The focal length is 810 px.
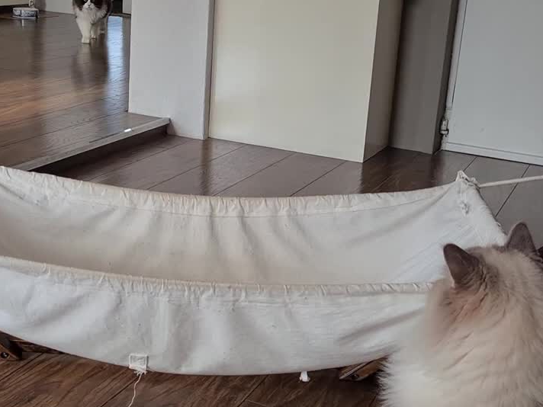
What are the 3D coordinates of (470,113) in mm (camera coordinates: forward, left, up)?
(3700, -891, 403)

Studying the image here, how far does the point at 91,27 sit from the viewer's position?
5446 mm

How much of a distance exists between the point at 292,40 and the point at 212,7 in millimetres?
389

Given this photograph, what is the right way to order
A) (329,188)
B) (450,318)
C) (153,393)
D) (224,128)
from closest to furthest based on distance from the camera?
(450,318), (153,393), (329,188), (224,128)

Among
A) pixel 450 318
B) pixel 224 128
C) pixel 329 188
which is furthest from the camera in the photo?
pixel 224 128

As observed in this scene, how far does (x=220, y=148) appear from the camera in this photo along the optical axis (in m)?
3.56

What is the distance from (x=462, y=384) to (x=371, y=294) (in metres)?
0.25

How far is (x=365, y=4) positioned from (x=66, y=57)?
2.35 m

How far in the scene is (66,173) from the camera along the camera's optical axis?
3.02 metres

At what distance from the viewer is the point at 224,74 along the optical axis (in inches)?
142

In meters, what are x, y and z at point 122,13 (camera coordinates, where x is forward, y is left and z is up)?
(7.22, 1.34, 1.71)

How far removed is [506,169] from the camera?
357 cm

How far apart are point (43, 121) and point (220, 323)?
7.55ft

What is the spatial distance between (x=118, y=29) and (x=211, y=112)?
2.91m

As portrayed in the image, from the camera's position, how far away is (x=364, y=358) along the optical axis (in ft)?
4.77

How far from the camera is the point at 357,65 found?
3.35 m

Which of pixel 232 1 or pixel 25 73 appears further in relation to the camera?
pixel 25 73

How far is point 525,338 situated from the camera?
109 centimetres

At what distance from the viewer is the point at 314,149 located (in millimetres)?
3545

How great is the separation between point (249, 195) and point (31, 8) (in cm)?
441

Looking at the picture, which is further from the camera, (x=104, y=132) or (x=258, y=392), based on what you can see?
(x=104, y=132)

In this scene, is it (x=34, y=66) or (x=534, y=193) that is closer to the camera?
(x=534, y=193)

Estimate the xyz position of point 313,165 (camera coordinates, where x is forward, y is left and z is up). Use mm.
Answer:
(3386, -172, 157)
